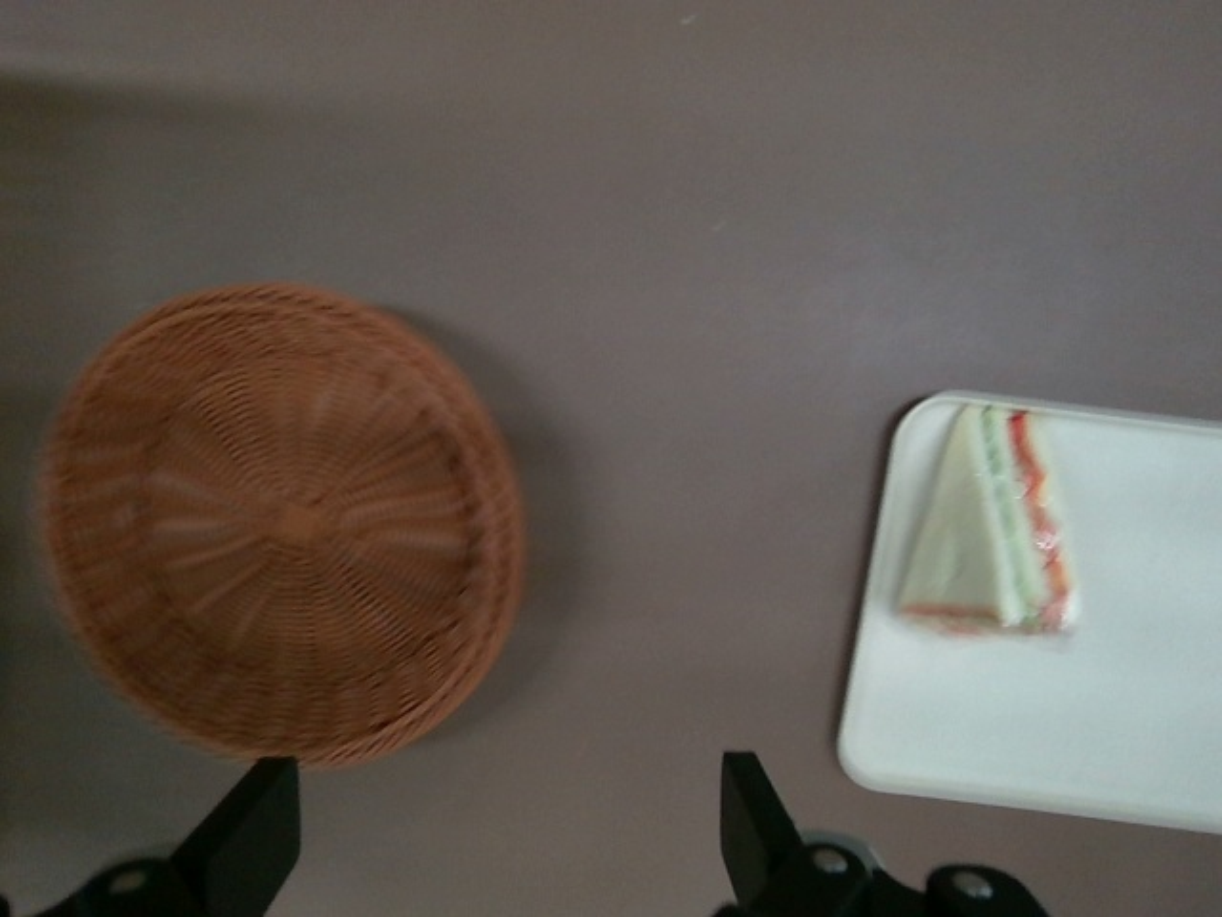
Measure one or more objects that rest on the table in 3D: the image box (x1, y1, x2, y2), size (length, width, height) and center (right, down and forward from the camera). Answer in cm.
1. brown wicker basket: [42, 285, 525, 766]; [28.0, 27.8, 5.9]; [-19.3, 4.2, 45.9] cm

